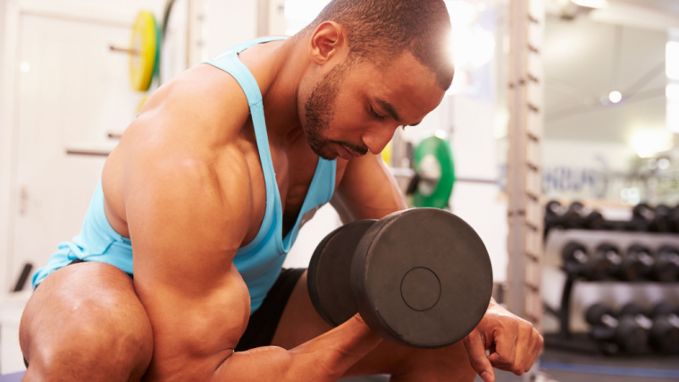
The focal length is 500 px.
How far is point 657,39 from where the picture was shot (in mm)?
7453

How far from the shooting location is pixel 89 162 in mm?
3828

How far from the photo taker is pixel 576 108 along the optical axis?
23.6 feet

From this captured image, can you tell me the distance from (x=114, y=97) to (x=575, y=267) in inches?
147

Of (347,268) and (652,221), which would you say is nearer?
(347,268)

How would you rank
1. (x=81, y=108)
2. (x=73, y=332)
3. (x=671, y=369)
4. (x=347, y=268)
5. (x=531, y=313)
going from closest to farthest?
1. (x=73, y=332)
2. (x=347, y=268)
3. (x=531, y=313)
4. (x=671, y=369)
5. (x=81, y=108)

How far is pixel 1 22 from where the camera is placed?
3.68 meters

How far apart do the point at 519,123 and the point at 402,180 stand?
2.77ft

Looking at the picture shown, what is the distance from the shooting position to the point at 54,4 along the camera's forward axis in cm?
379

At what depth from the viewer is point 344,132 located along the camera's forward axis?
36.4 inches

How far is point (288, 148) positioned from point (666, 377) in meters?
3.02

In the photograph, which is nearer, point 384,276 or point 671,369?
point 384,276

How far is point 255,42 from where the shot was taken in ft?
3.42

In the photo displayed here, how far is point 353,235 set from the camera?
1.03 meters

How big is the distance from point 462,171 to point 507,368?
311cm

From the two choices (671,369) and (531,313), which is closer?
(531,313)

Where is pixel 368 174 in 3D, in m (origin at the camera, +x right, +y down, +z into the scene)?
(0.07, -0.04, 1.24)

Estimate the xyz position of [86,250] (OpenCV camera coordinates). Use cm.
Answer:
(-47, 11, 94)

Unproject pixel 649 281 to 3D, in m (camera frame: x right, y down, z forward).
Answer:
(2.42, 0.70, 3.90)

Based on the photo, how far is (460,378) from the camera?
1.06 m

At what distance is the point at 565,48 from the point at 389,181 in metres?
6.82

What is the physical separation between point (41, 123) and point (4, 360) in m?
2.34

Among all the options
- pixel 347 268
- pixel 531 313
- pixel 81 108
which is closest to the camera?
pixel 347 268
